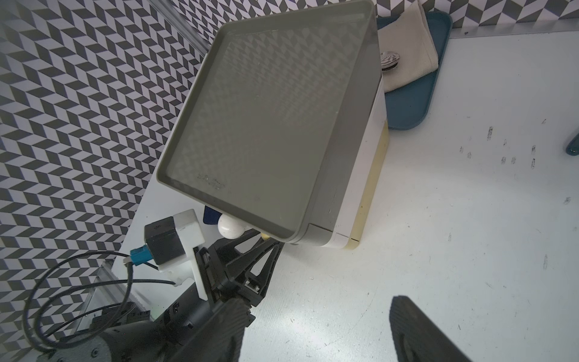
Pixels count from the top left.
If the camera rolled a half turn around its lens axis, which side of the image would the cloth at (x=405, y=36) be on, left or right? Left
Which way should a virtual pan shift the view, left or right, so that the cloth at (x=405, y=36) drifts toward the centre? Right
